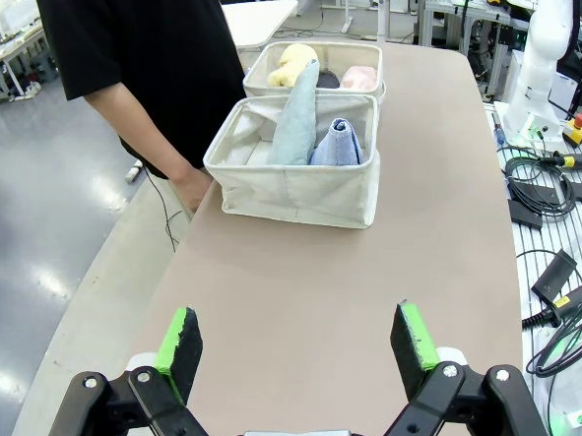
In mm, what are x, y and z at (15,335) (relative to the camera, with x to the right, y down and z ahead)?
(-1512, 644, 1464)

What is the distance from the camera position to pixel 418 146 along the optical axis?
0.73 metres

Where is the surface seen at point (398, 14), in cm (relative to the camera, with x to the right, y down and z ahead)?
(126.3, -238.8, 358.6)

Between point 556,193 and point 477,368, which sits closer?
point 477,368

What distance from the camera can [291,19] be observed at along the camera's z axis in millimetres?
3746

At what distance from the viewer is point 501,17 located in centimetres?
173.7

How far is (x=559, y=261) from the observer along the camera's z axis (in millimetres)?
654

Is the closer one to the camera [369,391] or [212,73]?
[369,391]

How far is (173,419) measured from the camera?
0.08 m

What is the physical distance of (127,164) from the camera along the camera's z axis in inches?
88.79

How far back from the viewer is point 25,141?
8.944 ft

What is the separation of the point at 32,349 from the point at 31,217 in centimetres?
105.7

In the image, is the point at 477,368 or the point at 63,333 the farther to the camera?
the point at 63,333

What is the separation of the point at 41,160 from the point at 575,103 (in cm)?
403.5

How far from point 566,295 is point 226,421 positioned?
0.70 m

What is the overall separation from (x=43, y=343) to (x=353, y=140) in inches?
71.03

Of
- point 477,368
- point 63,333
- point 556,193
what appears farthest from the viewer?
point 63,333

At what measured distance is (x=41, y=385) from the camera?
1.28 meters

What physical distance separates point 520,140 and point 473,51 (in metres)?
2.02

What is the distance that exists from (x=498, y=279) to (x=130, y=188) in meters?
2.10

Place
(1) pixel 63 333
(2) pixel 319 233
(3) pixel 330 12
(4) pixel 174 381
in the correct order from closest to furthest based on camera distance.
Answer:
(4) pixel 174 381
(2) pixel 319 233
(1) pixel 63 333
(3) pixel 330 12

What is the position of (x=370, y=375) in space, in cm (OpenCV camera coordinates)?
(11.0, 21.6, 45.0)

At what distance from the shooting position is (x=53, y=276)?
1705 millimetres
